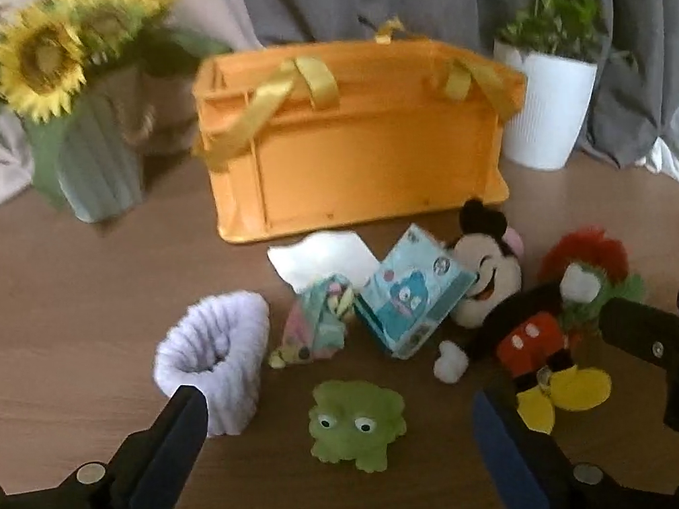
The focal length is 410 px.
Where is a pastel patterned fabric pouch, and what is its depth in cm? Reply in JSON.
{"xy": [318, 326], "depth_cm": 24.7}
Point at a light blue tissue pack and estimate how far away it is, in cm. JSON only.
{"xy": [409, 299], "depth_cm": 24.4}
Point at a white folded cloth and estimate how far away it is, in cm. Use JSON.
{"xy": [319, 255], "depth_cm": 33.5}
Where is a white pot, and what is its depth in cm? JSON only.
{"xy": [547, 100], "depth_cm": 40.6}
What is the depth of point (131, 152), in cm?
39.7
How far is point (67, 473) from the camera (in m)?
0.20
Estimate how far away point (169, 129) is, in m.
0.53
